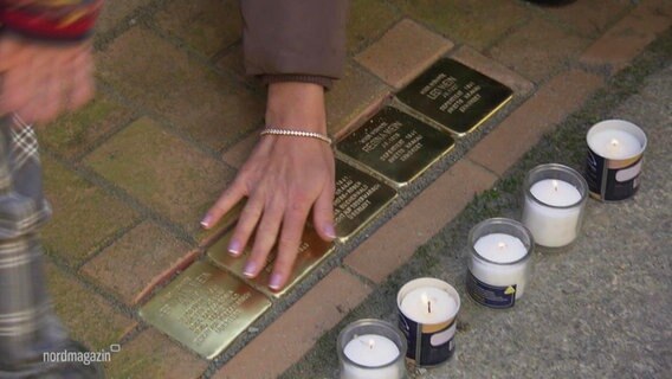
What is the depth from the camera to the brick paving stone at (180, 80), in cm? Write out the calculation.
Edge pixels: (113, 41), (254, 129)
True span parallel to the image plane ≈ 35.9 cm
Span in pixels = √((254 - 113)² + (129 - 41)²) = 166 px
Focal length ≈ 1270 px
Distance = focal length × true span / span in pixels = 1270 × 35.9 / 166 = 274.7 cm
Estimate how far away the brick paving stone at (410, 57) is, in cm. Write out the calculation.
Edge pixels: (355, 58), (453, 44)
True span parallel to the image plane ≈ 22.2 cm
Span in pixels = √((453 - 355)² + (58 - 44)²) = 99 px
Distance = focal length × true span / span in pixels = 1270 × 22.2 / 99 = 284.8 cm
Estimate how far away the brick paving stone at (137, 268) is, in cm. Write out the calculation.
Edge pixels: (104, 288), (171, 232)
True span parallel to the image plane ≈ 16.7 cm
Span in pixels = √((171 - 104)² + (288 - 232)²) = 87 px
Distance = focal length × true span / span in pixels = 1270 × 16.7 / 87 = 243.8 cm
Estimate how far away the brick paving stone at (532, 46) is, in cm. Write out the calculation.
Edge pixels: (488, 51), (587, 40)
True span parallel to the image plane ≈ 22.3 cm
Span in pixels = √((587 - 488)² + (51 - 40)²) = 100 px
Distance = focal length × true span / span in pixels = 1270 × 22.3 / 100 = 283.2 cm
